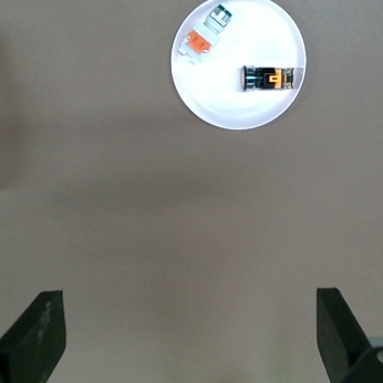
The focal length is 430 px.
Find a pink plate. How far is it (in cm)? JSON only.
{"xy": [238, 112], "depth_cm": 61.5}
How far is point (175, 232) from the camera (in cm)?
65.9
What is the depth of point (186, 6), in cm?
59.3
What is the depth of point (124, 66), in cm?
61.5
